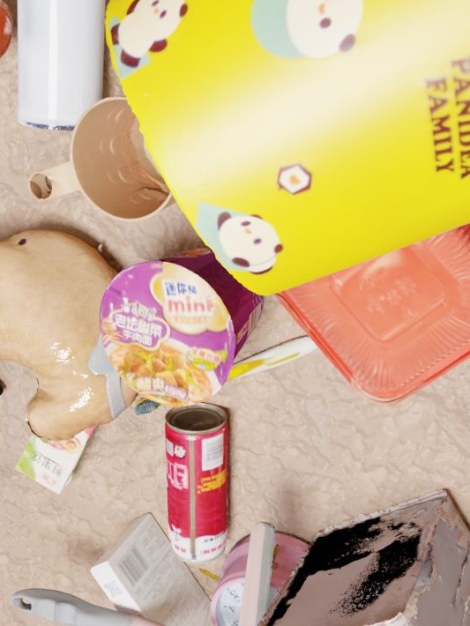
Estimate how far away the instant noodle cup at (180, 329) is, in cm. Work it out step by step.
Endpoints: (99, 310), (261, 310)
Real size ≈ 12.5 cm
Size in pixels = 261 − 99 = 162 px
Focal length ≈ 810 px
Depth = focal length × real size / size in pixels = 810 × 12.5 / 162 = 62.5 cm
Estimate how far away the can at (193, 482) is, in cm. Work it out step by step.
Endpoints: (197, 403), (196, 563)
Real size ≈ 13.9 cm
Size in pixels = √((197 − 196)² + (563 − 403)²) = 160 px
Depth = focal length × real size / size in pixels = 810 × 13.9 / 160 = 70.4 cm
